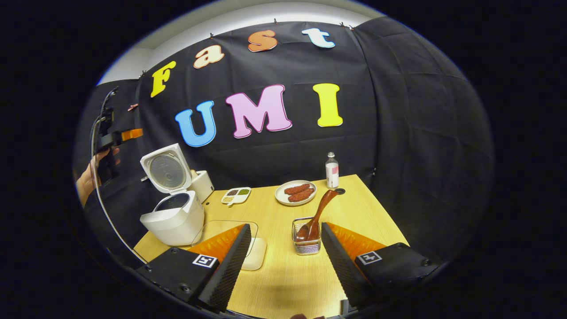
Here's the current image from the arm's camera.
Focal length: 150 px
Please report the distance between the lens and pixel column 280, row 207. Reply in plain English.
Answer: Close to 23.4 in.
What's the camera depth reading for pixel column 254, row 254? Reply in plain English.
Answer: Roughly 12.7 in from the viewpoint.
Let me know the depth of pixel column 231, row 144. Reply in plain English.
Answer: Somewhere near 33.2 in.
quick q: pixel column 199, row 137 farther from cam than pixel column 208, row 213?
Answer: yep
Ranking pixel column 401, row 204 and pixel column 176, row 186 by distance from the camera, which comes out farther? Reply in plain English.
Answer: It would be pixel column 401, row 204.
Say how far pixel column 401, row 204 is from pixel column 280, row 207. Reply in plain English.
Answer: Just about 32.9 in.
